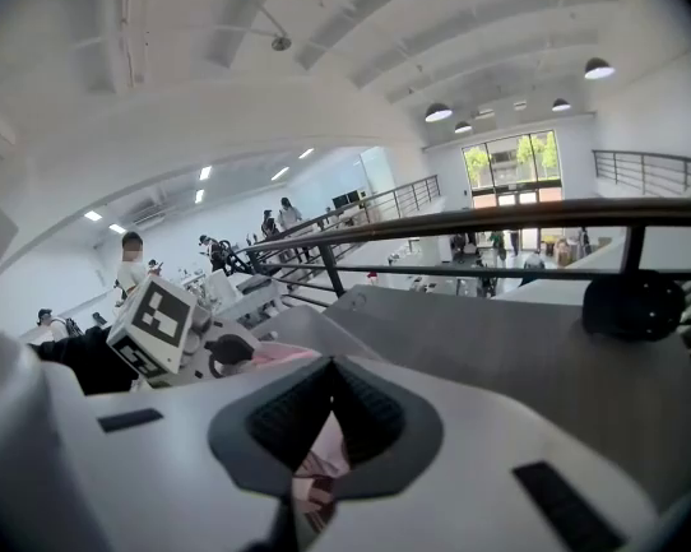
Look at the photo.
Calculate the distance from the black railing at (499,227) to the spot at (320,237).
2.8ft

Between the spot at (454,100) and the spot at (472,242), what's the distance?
16.2ft

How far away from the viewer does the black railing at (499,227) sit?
1.7ft

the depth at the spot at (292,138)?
7.8ft

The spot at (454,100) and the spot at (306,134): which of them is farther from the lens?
The spot at (454,100)

